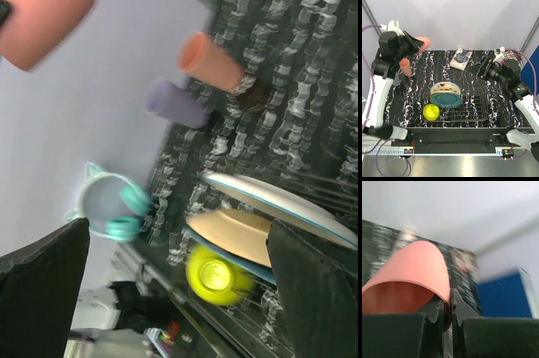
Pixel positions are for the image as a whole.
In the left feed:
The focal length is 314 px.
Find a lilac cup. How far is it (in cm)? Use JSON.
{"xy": [175, 103], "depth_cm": 69.6}
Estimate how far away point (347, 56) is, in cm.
49.6
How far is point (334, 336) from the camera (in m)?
0.083
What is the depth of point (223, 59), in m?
0.649
